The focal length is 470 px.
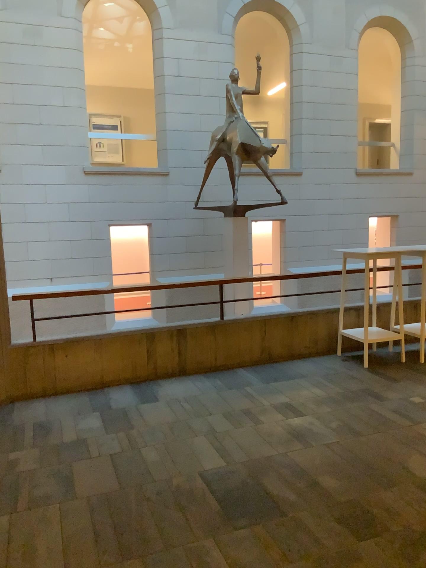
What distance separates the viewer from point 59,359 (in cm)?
432

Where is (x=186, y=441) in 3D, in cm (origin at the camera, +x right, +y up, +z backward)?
(-18, -114, -329)

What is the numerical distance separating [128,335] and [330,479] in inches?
96.0

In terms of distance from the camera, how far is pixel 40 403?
4.06m

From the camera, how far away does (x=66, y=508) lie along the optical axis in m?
2.56

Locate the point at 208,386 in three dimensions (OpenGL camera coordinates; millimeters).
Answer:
(-33, -1012, -4406)

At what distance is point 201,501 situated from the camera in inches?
101

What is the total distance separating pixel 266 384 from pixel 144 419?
1.27 m

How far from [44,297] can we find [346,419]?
2785 mm

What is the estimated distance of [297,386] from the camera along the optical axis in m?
4.30

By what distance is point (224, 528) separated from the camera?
2.35 metres

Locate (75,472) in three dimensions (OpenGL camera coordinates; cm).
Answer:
(-85, -121, -292)

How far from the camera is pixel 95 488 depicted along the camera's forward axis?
9.00ft

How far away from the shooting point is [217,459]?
3.03m

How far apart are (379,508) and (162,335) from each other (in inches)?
106

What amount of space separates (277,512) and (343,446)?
34.7 inches

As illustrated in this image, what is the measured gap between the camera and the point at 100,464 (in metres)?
3.02
